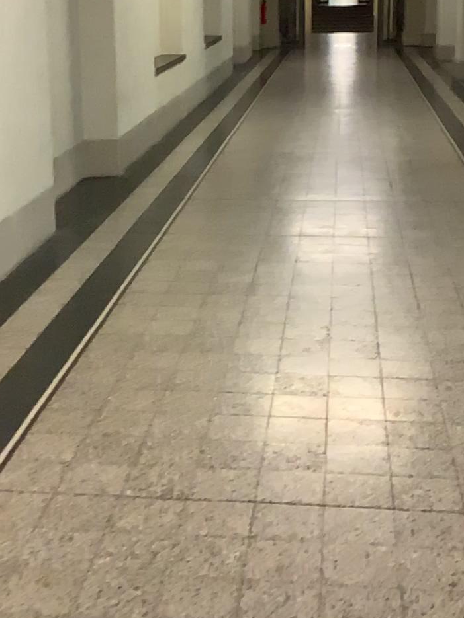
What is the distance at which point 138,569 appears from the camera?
286cm

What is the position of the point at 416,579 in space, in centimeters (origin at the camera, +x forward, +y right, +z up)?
(280, 47, -68)

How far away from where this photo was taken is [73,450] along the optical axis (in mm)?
3519

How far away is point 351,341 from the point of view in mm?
4440

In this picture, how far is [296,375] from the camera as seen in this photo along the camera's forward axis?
409 cm

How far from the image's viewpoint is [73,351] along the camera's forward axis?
435 cm

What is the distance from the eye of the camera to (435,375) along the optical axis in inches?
161

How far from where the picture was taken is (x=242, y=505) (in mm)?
3168

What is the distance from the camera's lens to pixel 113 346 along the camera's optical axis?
14.4 ft

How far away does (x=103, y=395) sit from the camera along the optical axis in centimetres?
393
